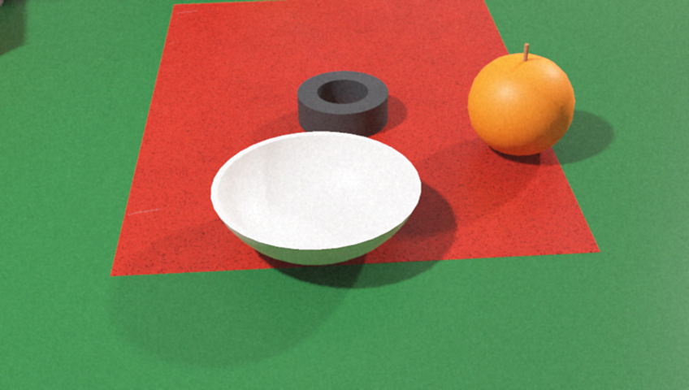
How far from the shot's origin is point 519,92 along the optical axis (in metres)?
0.513

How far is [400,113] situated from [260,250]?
7.19 inches

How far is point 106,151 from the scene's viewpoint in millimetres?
561

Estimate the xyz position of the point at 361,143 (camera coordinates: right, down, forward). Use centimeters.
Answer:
(1.0, -2.8, 51.0)

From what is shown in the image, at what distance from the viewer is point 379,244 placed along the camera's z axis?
17.65 inches

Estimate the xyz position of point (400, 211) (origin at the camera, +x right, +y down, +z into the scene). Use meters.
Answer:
(0.029, 0.008, 0.474)

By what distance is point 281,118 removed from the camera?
1.937 ft

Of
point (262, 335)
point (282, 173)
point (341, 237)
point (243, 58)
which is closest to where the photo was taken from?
point (262, 335)

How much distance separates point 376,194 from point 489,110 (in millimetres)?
82

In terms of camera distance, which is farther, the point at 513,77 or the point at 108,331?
the point at 513,77

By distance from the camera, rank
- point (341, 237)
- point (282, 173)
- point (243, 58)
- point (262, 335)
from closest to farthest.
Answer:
point (262, 335) < point (341, 237) < point (282, 173) < point (243, 58)

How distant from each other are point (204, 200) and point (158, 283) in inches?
2.84

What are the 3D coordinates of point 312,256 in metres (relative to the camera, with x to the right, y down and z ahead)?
(-0.015, 0.029, 0.435)

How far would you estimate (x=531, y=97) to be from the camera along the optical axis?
1.680ft

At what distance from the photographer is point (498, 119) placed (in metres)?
0.519

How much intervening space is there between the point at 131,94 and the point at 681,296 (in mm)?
369

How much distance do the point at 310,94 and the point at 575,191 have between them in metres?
0.171

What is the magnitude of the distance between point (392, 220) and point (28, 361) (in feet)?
0.613

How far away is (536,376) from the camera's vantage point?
402 millimetres

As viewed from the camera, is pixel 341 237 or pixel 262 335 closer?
pixel 262 335

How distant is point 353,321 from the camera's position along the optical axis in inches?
17.04

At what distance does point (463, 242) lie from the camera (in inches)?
18.93
